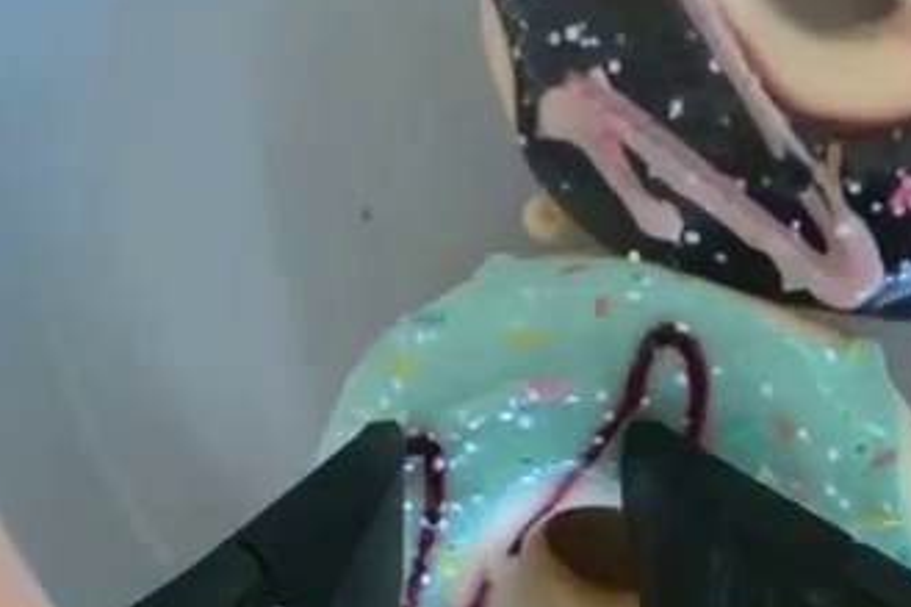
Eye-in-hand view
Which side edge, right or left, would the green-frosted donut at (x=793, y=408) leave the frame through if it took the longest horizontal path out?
Left

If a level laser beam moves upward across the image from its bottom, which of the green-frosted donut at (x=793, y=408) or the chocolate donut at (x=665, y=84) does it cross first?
The green-frosted donut

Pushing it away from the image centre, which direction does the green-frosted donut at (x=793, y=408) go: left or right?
Right

